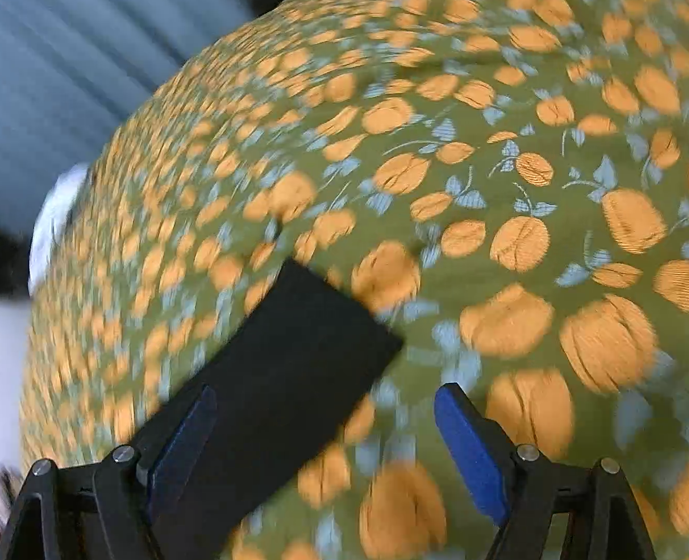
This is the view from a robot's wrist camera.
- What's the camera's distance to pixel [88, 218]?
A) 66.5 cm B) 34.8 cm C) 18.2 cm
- A
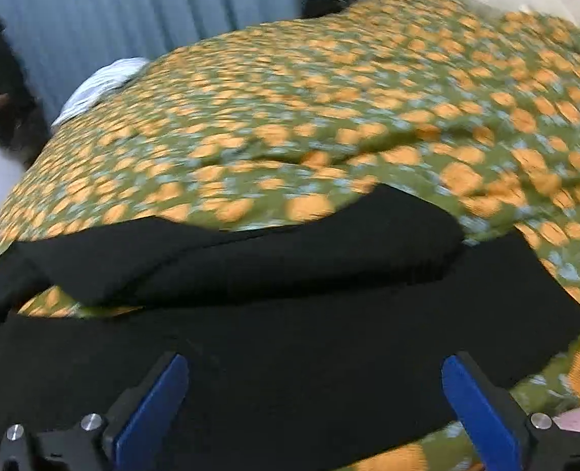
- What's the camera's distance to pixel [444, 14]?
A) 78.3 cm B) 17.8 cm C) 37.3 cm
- A
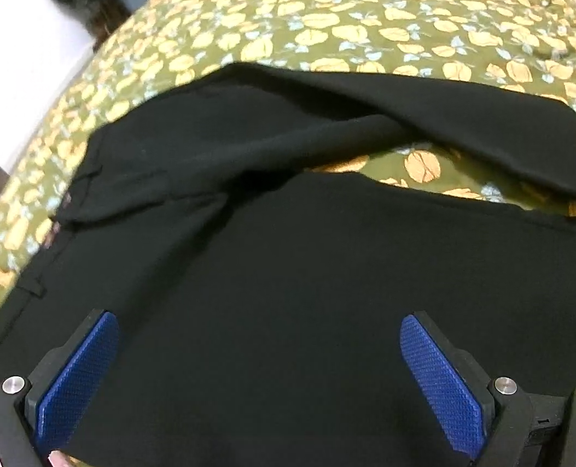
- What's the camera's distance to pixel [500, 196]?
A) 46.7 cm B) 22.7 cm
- B
